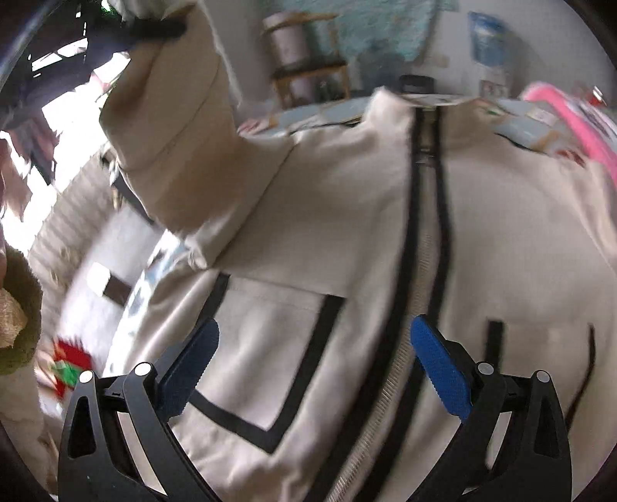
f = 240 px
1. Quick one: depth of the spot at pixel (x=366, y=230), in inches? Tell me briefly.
The spot at pixel (x=366, y=230) sits about 6.9 inches away.
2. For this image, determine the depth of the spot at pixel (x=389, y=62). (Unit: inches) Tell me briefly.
45.7 inches, roughly.
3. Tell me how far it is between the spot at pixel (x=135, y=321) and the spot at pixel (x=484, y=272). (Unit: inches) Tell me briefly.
Estimated: 13.0 inches.
